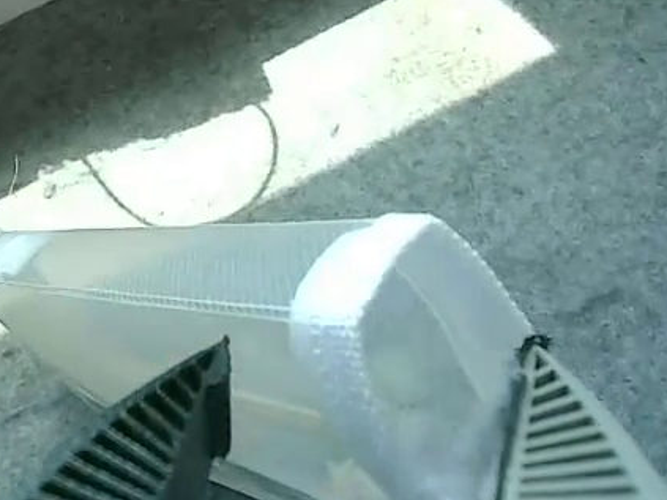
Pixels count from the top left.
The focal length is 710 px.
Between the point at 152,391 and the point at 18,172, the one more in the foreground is the point at 152,391.
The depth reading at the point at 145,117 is 388 millimetres.
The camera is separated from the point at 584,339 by 332 millimetres.
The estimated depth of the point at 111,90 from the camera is 396 millimetres.
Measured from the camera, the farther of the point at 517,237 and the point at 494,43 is the point at 494,43.
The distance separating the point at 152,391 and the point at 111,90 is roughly 323 millimetres.
